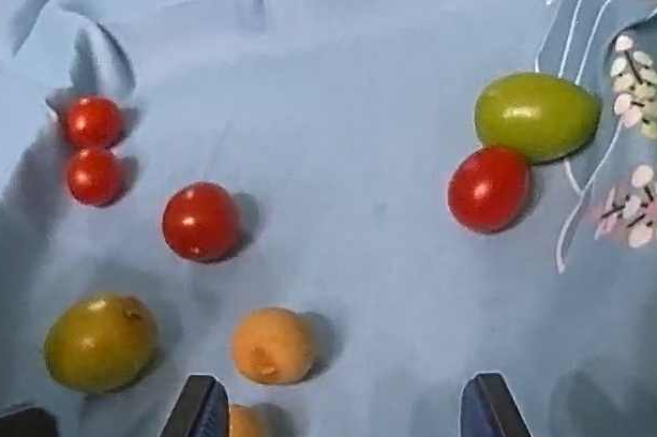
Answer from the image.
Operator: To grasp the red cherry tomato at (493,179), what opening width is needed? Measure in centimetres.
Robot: 2.6 cm.
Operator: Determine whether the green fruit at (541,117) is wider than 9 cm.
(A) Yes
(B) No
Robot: (B) No
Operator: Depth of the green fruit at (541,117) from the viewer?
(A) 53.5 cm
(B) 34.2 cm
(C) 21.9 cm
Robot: (C) 21.9 cm
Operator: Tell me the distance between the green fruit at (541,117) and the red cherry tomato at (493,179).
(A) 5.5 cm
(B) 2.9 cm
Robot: (B) 2.9 cm
